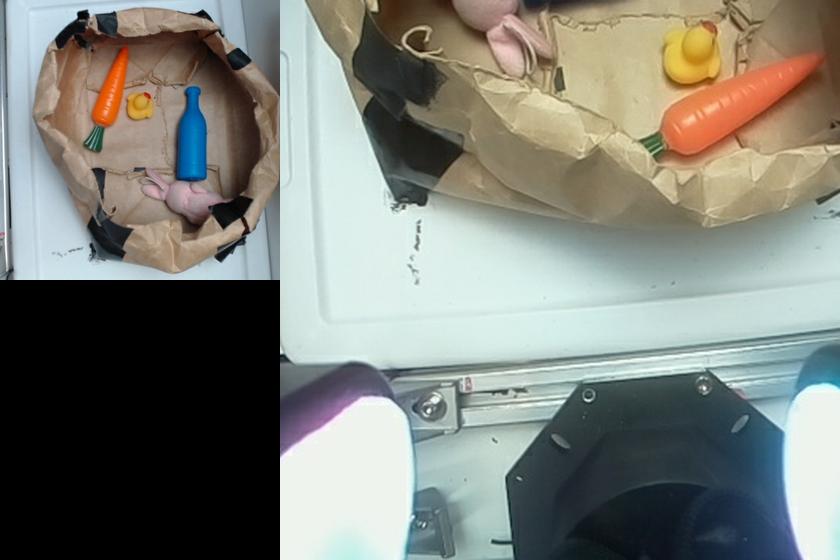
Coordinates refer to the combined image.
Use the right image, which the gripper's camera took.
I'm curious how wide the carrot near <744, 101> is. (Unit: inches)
1.0
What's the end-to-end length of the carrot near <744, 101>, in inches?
3.9
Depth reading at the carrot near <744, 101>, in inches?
11.0
